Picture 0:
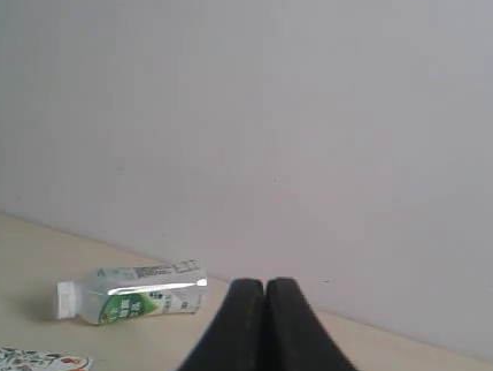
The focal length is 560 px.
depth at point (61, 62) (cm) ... 80.7
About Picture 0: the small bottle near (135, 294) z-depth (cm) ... 66.1
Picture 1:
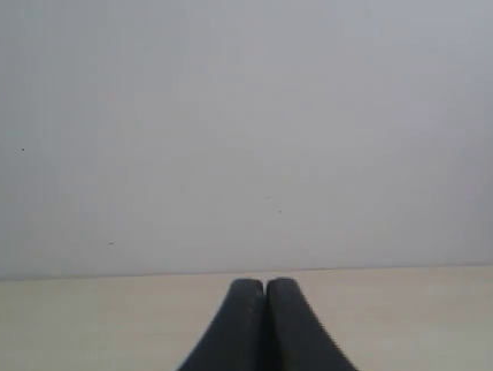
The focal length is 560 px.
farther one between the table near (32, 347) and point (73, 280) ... point (73, 280)
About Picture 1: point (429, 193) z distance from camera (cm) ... 70.3
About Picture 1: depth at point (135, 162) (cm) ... 66.9
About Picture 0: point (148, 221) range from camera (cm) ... 82.8
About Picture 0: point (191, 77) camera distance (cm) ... 74.2
